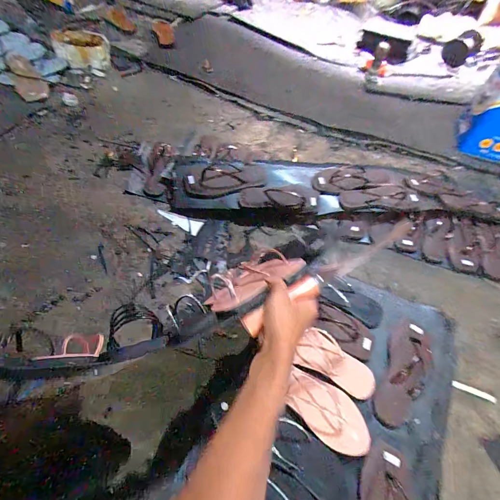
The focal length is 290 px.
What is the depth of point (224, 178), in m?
0.861
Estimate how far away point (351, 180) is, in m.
0.875
